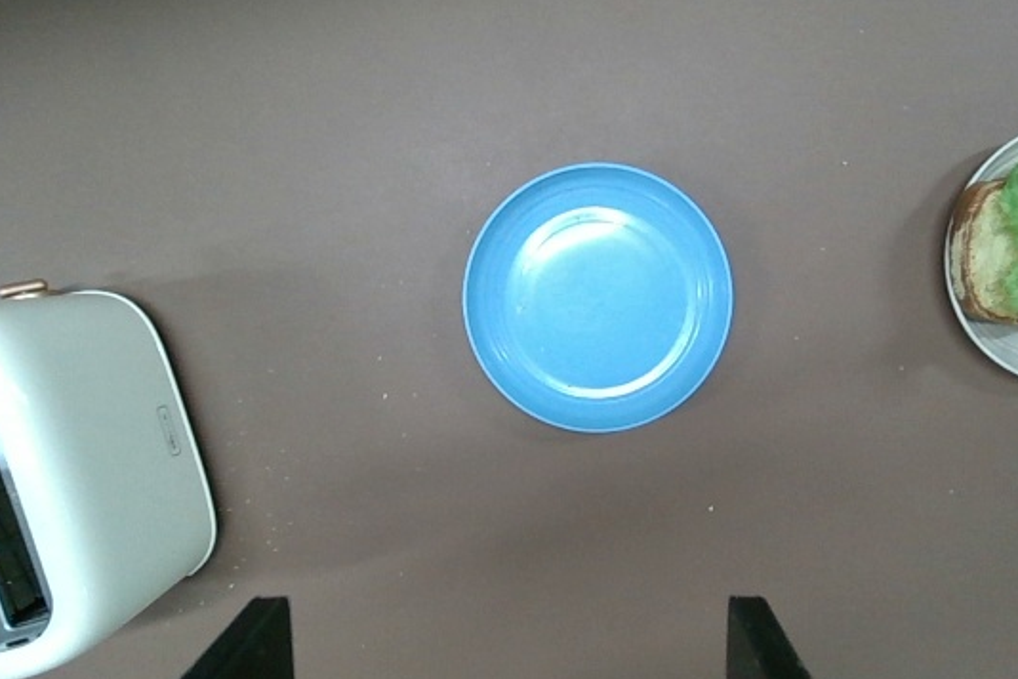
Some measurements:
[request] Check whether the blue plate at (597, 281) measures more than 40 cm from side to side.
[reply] No.
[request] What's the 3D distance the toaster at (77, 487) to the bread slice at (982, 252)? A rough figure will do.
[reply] 61 cm.
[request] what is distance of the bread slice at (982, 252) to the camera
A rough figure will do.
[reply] 52 cm.
